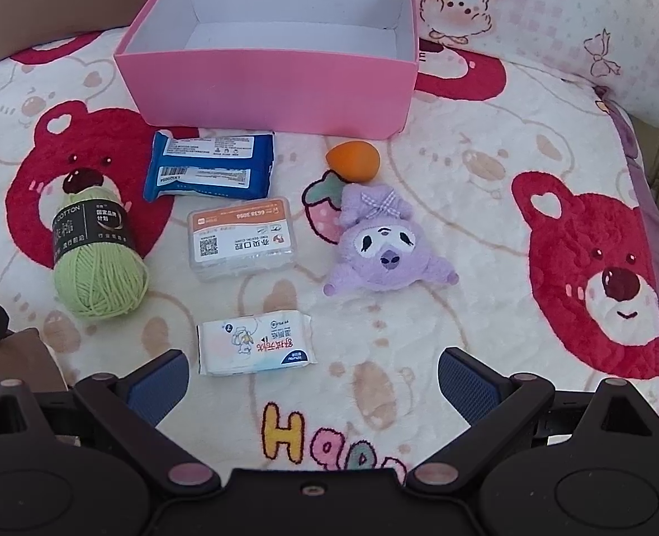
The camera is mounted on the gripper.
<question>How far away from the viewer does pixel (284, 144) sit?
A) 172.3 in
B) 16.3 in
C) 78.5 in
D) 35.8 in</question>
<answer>B)</answer>
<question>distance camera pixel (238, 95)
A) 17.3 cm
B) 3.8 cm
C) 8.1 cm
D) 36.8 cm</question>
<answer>D)</answer>
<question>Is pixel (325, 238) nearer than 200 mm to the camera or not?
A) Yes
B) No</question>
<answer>B)</answer>
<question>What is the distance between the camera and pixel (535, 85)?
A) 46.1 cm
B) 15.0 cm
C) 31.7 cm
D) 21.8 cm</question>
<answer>A)</answer>
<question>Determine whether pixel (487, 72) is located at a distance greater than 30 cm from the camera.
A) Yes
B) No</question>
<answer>A)</answer>
